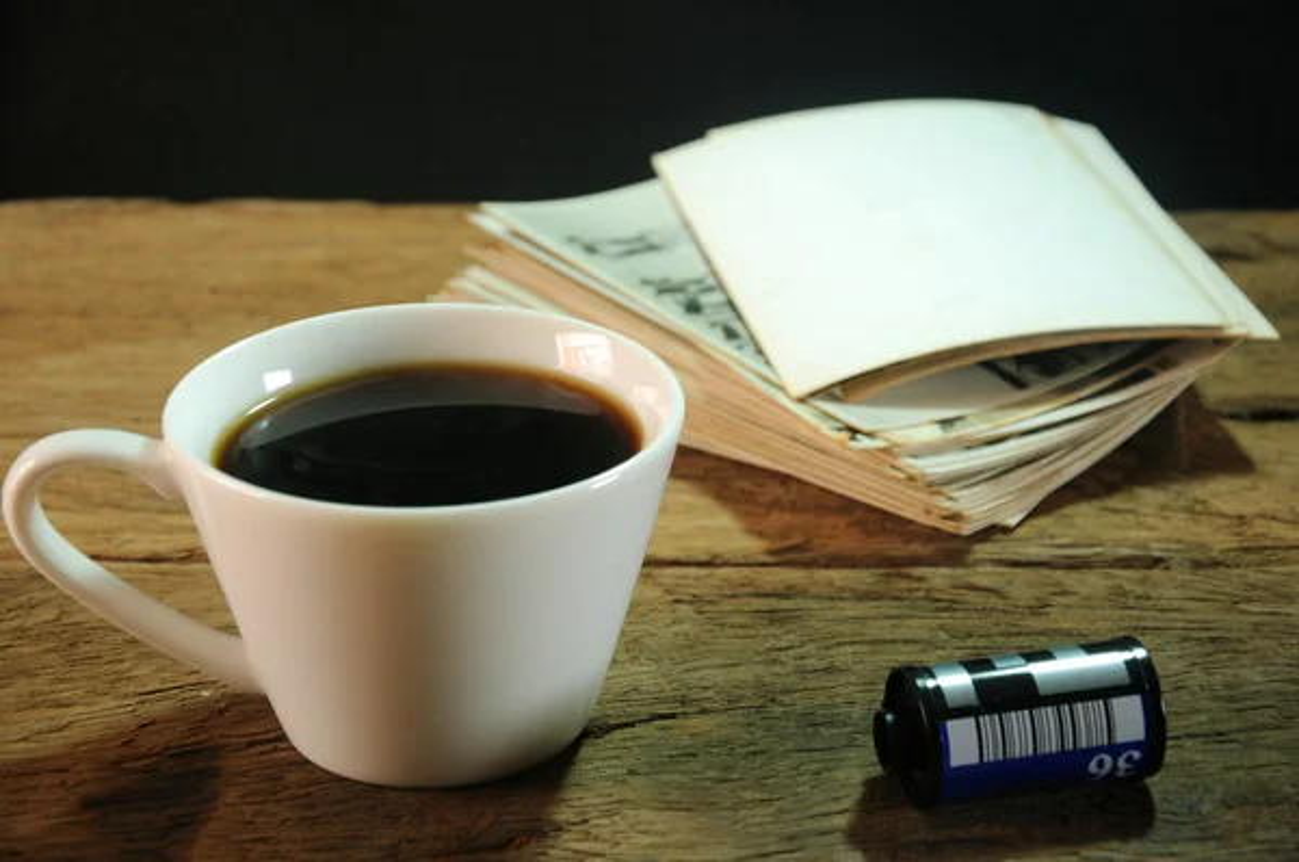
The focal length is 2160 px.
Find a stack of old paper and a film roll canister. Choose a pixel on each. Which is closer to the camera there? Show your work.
Stack of old paper: pixel (890, 295), depth ≈ 47.5 cm
Film roll canister: pixel (1022, 722), depth ≈ 34.4 cm
Comparison: 34.4 < 47.5
Closer to the camera: film roll canister
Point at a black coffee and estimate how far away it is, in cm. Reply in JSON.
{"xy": [429, 438], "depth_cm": 36.3}
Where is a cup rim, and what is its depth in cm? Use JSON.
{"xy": [436, 510], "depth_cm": 31.5}
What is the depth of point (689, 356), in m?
0.47
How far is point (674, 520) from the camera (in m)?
0.45
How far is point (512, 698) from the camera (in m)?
0.34
